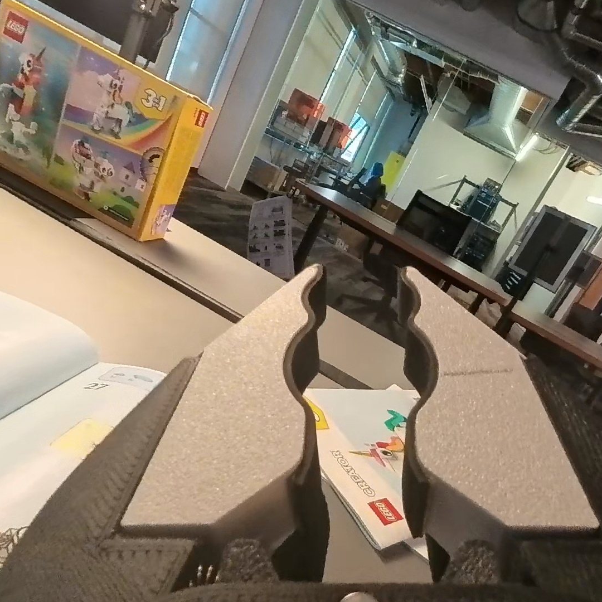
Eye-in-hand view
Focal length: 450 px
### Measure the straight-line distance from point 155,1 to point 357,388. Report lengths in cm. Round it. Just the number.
61

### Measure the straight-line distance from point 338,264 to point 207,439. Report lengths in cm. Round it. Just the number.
456

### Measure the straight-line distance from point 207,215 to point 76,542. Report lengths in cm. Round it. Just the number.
409

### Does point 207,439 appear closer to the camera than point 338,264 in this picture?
Yes

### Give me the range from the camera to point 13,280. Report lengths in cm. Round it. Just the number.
30

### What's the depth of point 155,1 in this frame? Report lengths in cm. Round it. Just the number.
66

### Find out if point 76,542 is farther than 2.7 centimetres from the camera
Yes

